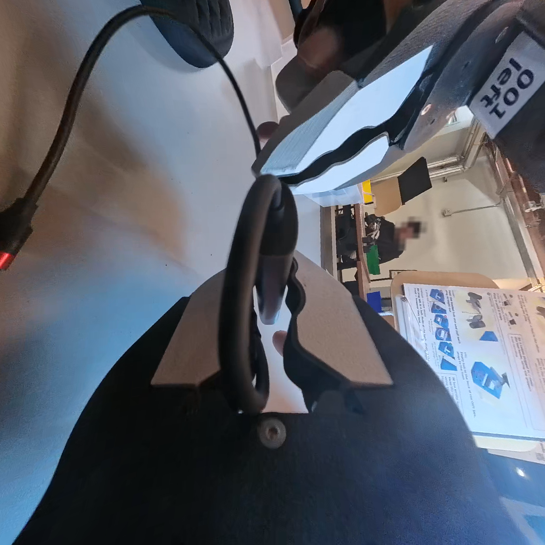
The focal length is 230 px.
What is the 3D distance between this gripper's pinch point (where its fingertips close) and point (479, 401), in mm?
554

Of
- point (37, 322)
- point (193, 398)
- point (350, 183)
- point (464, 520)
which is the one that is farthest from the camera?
point (350, 183)

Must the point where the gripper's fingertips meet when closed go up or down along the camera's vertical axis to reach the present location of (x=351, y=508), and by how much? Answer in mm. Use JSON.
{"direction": "down", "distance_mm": 49}

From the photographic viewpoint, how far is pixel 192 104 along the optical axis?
0.187 metres

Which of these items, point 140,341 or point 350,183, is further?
point 350,183

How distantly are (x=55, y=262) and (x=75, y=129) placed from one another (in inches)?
2.56

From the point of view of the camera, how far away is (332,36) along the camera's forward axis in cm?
10.5

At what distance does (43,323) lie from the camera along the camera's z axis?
9.2cm

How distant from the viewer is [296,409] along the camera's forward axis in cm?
31.6

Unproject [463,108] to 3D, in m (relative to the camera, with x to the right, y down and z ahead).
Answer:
(3.450, -2.963, 4.127)

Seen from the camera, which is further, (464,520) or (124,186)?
(124,186)

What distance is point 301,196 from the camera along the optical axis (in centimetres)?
44.3

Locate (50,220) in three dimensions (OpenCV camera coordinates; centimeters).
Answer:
(-9.4, -2.2, 9.7)

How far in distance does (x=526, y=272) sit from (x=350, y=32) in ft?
17.697

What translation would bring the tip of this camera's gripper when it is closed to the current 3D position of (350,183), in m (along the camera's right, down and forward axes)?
(0.053, -0.051, 0.010)

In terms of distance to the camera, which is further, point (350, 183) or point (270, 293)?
point (350, 183)

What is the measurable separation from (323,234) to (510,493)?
4.352 meters

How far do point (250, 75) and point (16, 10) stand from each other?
25.5cm

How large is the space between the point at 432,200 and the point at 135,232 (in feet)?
18.709

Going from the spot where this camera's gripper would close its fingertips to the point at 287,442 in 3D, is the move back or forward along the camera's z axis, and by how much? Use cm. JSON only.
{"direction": "back", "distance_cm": 9.6}

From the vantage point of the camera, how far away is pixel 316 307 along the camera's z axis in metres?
0.089

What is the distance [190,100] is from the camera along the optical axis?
0.604 ft

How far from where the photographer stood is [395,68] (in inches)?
3.80

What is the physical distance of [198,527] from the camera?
38 mm

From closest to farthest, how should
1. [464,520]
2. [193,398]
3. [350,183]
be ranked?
[464,520] < [193,398] < [350,183]

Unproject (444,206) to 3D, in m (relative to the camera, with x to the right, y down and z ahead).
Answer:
(3.349, -1.293, 4.462)

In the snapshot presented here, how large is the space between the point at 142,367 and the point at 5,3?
0.503 ft
